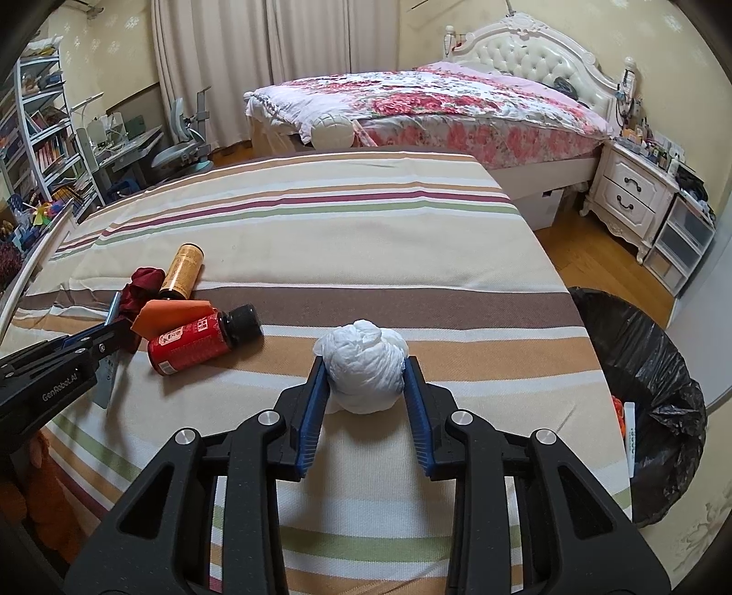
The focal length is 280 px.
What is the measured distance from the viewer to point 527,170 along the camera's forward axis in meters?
0.909

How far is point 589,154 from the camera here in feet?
3.405

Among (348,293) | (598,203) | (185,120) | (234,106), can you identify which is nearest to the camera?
(348,293)

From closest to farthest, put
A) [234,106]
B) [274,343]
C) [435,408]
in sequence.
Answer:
[435,408]
[274,343]
[234,106]

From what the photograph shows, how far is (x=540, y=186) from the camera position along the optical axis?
1019mm

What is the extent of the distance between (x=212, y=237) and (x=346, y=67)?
3.030 m

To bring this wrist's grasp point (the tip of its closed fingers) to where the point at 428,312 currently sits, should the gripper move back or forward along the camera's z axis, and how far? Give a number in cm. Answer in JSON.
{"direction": "forward", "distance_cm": 3.1}

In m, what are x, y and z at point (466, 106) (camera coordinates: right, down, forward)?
(0.297, -0.564, 0.666)

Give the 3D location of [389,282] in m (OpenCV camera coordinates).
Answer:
(0.014, -0.008, 0.178)

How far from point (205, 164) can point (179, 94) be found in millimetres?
865

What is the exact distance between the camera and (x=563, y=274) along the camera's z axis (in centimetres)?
104.8

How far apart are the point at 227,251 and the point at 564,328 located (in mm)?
257

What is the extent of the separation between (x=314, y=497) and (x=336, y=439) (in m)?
0.030

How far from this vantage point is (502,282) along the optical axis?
0.566 ft

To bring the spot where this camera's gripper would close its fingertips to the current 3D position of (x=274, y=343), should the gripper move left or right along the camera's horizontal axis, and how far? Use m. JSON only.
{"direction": "left", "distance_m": 0.053}

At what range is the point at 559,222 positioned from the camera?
131.4cm

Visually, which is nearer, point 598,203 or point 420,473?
point 420,473

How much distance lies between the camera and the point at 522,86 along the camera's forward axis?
124.1cm

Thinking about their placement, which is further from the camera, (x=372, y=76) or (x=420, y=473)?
(x=372, y=76)

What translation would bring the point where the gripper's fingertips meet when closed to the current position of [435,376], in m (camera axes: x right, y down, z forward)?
(0.033, 0.004, 0.005)

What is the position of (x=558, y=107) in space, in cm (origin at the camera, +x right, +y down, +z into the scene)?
(96.8, -95.2, 93.9)

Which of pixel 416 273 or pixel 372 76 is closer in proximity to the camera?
pixel 416 273

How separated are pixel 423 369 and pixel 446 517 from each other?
75 millimetres

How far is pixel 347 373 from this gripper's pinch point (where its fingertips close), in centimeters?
2.9

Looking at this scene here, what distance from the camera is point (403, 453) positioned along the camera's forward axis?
0.109 metres

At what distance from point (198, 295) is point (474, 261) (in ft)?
0.660

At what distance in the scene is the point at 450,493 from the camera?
9.5 centimetres
